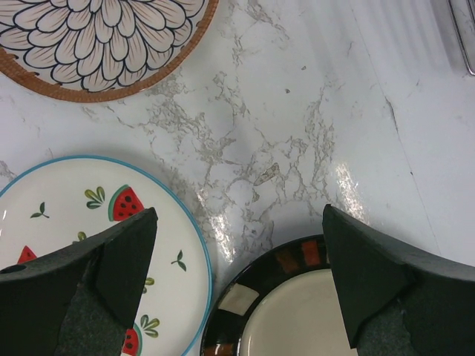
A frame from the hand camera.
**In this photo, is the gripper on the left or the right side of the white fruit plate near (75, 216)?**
right

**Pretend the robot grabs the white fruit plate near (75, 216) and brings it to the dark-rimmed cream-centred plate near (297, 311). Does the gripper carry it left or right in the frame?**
right

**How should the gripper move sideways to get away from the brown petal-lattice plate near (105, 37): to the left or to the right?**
right

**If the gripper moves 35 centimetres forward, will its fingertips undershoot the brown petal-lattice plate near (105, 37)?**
Nope.

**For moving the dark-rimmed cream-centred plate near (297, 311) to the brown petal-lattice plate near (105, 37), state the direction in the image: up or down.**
up

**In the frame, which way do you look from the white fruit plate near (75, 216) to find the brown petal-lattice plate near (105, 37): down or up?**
up

